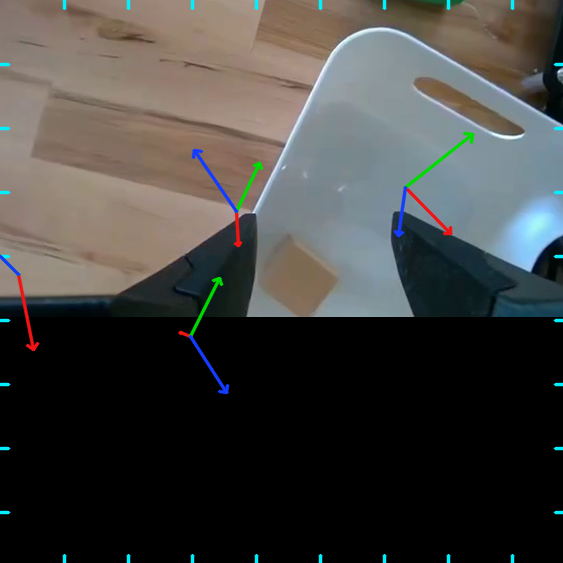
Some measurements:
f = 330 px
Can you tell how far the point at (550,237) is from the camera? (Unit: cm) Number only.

16.2

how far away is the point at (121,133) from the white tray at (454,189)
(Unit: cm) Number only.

21.0

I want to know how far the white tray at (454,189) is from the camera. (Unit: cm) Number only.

21.3

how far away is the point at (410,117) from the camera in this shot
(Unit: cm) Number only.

20.8

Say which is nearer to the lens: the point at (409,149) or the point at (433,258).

point at (433,258)

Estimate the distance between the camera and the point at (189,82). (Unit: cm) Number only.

20.0

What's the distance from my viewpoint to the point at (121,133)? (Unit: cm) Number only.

19.5

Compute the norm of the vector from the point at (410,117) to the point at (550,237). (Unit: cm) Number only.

9.9

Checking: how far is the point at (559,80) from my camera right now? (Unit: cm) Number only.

19.6

